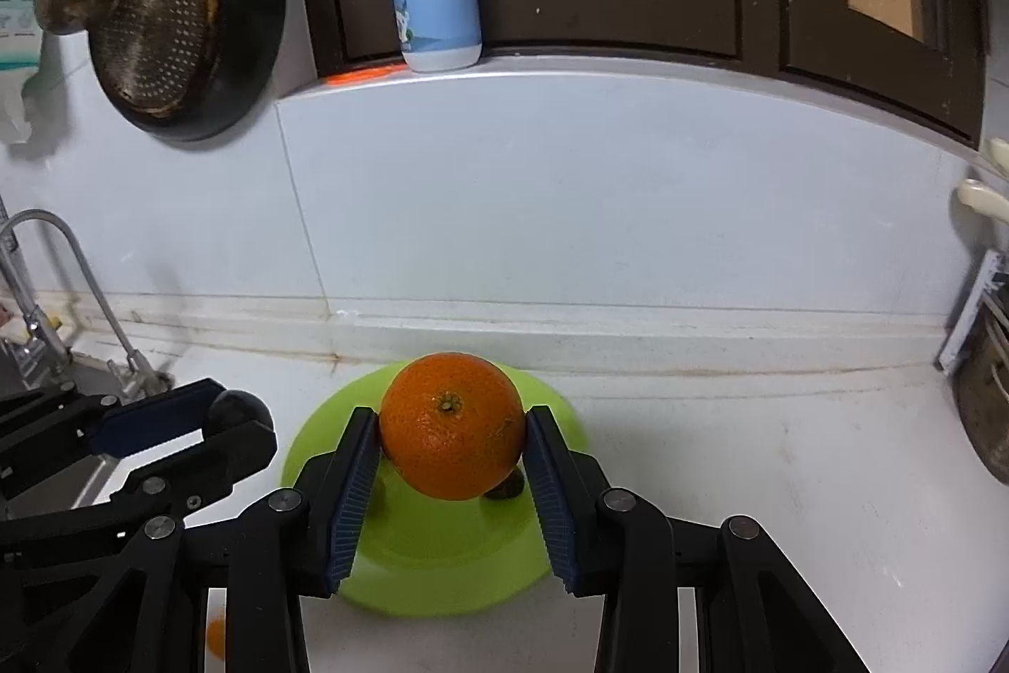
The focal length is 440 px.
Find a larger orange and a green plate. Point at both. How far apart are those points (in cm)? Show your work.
Larger orange: pixel (450, 415), depth ≈ 10.0 cm
Green plate: pixel (427, 556), depth ≈ 24.2 cm
Gap across the image ≈ 13.5 cm
Depth gap = 24.2 - 10.0 = 14.2 cm
Total distance = √(gap across the image² + depth gap²) = √(13.5² + 14.2²) = 19.6 cm
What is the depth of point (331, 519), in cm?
7.0
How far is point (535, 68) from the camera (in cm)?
25.7
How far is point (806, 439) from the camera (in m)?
0.26
